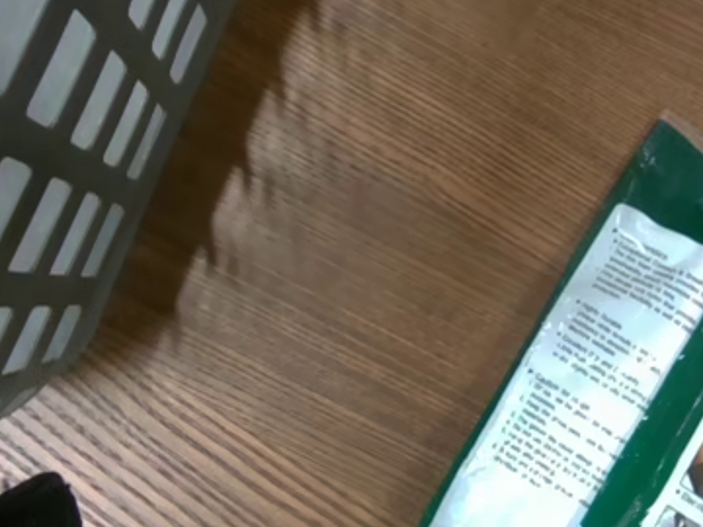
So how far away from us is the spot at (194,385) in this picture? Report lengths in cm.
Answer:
26.6 centimetres
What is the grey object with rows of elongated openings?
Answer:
A slotted plastic basket or container
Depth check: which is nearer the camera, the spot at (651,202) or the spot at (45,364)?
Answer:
the spot at (45,364)
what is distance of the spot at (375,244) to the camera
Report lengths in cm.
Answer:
26.5 centimetres
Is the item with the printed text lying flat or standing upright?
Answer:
Lying flat
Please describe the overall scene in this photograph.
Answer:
A brown wood-grain surface fills most of the view, with a grey slotted plastic basket or container at the upper left casting a shadow. A green packet with a white panel of printed text lies at the right. A small part of a black object is visible in the lower left corner.
